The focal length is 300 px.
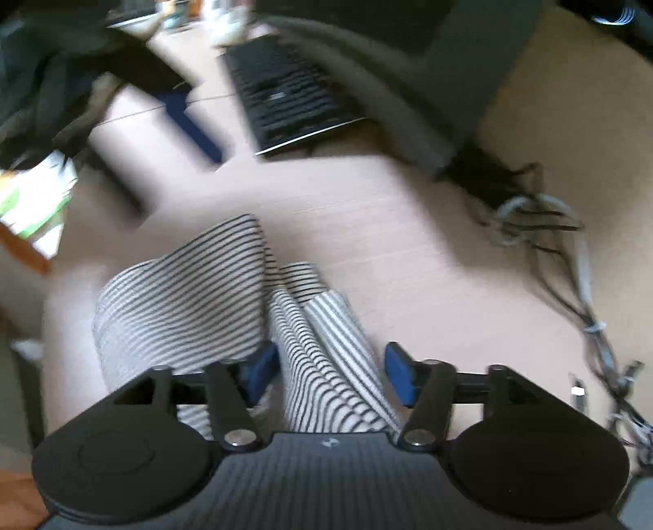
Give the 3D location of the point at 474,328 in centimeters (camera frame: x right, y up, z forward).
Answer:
(13.0, -4.4, 26.0)

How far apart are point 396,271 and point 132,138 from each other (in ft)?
1.259

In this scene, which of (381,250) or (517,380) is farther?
(381,250)

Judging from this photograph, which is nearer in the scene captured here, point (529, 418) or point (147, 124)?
point (529, 418)

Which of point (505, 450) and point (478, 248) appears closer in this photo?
point (505, 450)

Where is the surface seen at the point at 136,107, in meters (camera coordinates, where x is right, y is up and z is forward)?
(-0.325, 0.284, 0.369)

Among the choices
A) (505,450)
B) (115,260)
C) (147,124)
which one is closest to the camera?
(505,450)

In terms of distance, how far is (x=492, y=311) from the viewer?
276 millimetres

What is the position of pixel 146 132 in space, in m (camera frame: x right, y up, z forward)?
(-0.258, 0.204, 0.331)

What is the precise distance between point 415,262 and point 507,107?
239 millimetres

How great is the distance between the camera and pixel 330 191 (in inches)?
12.65

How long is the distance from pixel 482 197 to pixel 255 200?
25.3cm

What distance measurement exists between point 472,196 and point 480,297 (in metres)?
0.142

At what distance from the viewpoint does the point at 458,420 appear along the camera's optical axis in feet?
0.678

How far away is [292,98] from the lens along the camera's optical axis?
13.35 inches

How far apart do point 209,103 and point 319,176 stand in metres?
0.243

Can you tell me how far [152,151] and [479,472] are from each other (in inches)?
16.47

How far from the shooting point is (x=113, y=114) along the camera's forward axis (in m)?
0.355

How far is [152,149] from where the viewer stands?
31.2 centimetres

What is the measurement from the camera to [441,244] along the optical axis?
0.308 m

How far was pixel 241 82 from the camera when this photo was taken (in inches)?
14.75

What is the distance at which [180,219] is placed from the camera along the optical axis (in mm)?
266

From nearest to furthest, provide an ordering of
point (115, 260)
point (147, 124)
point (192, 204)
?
point (115, 260)
point (192, 204)
point (147, 124)
